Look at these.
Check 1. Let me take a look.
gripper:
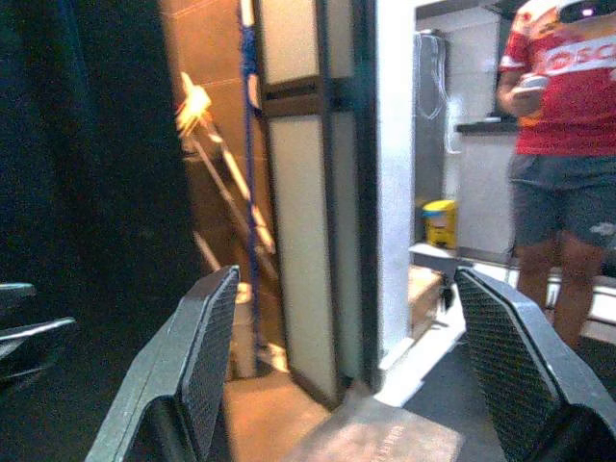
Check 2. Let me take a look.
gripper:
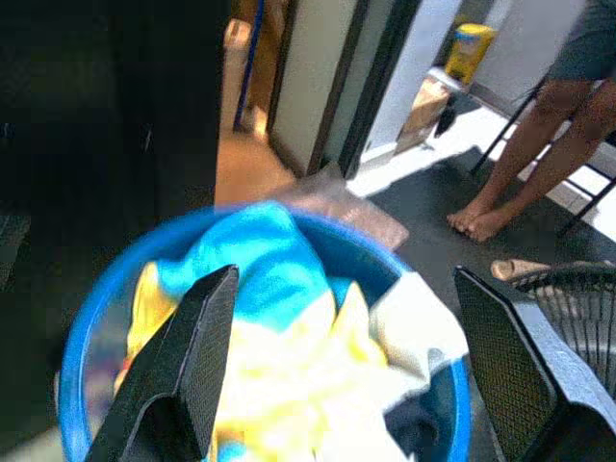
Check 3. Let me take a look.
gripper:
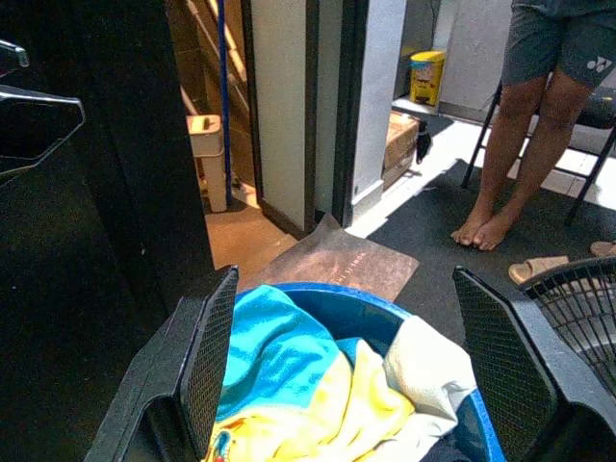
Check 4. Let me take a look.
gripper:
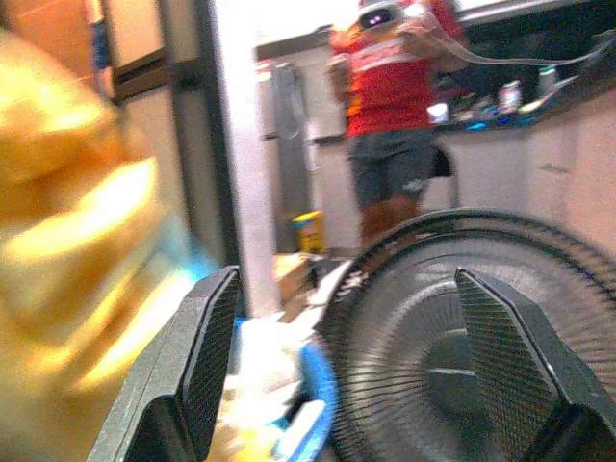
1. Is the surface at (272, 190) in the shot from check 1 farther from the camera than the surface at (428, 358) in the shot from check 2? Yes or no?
Yes.
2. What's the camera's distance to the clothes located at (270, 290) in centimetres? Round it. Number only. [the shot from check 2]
39
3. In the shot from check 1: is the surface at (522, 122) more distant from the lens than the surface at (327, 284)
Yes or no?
Yes.
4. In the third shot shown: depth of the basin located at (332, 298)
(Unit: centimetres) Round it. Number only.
42
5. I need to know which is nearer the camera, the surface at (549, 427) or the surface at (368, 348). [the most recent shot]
surface at (549, 427)
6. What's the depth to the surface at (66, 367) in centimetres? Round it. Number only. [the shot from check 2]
25
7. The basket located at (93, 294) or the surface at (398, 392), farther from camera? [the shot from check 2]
surface at (398, 392)
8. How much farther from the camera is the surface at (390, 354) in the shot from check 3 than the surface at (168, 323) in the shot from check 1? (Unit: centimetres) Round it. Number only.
32
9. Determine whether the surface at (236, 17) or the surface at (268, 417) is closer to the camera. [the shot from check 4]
surface at (268, 417)
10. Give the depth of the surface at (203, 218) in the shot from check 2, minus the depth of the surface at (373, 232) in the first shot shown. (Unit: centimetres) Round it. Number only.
-76
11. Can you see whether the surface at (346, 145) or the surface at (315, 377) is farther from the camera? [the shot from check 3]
surface at (346, 145)
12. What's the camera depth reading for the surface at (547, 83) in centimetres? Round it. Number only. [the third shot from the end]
117
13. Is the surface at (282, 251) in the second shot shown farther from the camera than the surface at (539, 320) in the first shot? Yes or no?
Yes.
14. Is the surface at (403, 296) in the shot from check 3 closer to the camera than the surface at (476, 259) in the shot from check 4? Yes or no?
No.
